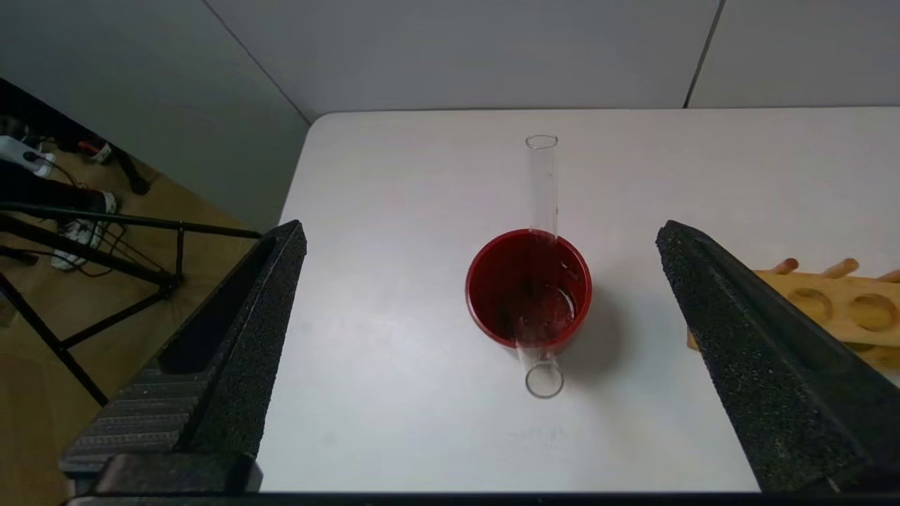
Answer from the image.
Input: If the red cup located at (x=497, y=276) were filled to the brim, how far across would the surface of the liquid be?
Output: About 3.0 inches.
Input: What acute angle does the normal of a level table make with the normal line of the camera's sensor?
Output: About 26 degrees.
